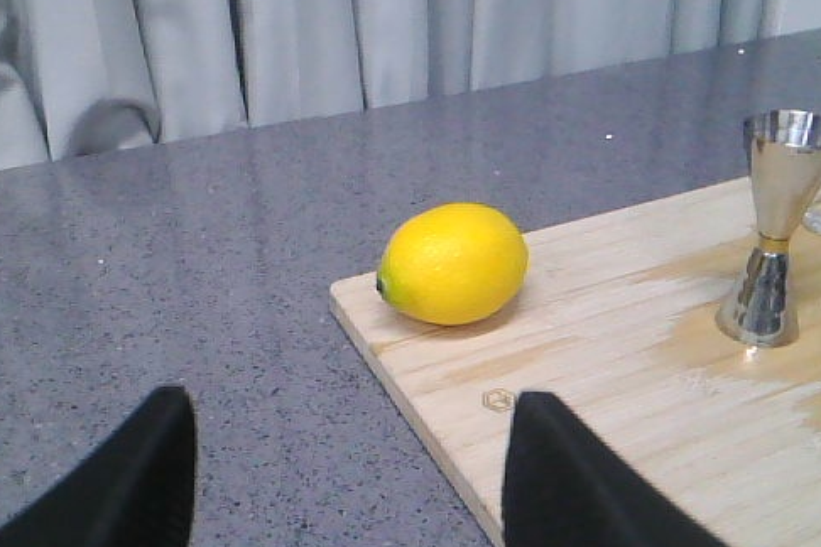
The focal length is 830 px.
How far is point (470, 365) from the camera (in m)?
0.43
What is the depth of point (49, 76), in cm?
71.1
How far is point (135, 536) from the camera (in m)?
0.09
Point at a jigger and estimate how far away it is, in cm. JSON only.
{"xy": [791, 146], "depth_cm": 38.9}
